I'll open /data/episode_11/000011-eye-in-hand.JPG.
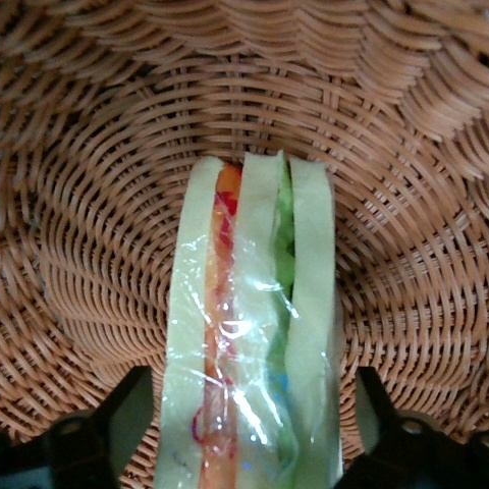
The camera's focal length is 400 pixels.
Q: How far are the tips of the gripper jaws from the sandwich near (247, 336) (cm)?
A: About 5.8 centimeters straight-line.
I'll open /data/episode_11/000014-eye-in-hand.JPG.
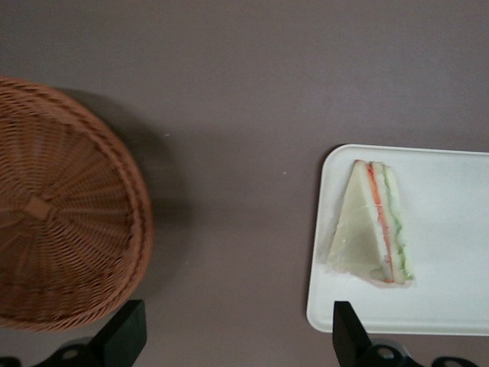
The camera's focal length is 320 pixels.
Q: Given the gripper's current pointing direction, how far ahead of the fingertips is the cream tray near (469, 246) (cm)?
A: Roughly 26.2 centimeters.
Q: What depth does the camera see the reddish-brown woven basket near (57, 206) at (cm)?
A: Approximately 38.1 centimeters.
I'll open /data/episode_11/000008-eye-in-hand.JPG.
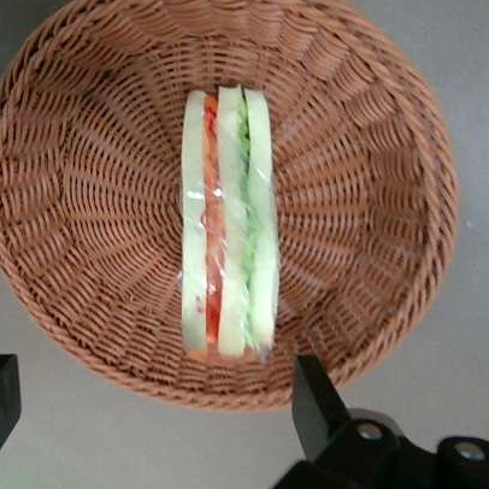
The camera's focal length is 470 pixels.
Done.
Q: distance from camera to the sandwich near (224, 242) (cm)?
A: I'd estimate 23.9 centimeters.
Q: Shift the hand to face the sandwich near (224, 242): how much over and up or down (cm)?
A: Adjust 2.8 centimeters right and 2.4 centimeters up.
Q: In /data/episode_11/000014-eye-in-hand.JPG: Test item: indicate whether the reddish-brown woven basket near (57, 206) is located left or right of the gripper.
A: I'm going with left.
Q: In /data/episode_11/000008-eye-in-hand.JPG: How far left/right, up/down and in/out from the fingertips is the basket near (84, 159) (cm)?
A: About 6.4 centimeters left, 6.1 centimeters up and 17.5 centimeters forward.
